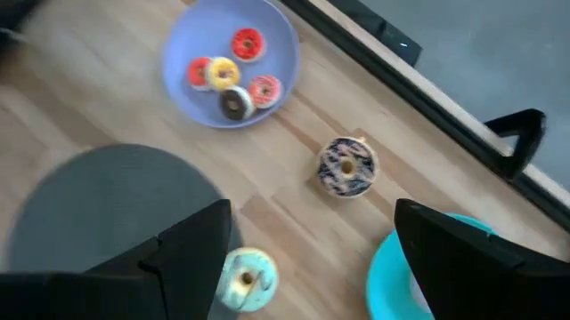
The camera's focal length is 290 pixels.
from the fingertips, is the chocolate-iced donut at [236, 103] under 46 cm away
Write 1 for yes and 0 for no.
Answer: 1
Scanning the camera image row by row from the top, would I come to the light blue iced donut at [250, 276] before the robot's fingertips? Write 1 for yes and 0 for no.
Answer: 0.
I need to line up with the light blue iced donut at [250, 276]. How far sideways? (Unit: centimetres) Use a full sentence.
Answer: Laterally, the light blue iced donut at [250, 276] lies away from the gripper tips by 6.4 cm left.
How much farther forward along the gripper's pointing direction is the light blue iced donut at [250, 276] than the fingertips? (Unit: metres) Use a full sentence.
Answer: The axial distance from the jaws to the light blue iced donut at [250, 276] is 0.211 m.
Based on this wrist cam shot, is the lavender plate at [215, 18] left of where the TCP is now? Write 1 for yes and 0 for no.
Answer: 1
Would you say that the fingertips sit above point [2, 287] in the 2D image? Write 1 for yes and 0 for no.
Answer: 1.
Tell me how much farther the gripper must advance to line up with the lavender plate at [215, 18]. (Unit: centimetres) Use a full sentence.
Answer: To be level with the lavender plate at [215, 18], the gripper must still advance 37.7 cm.
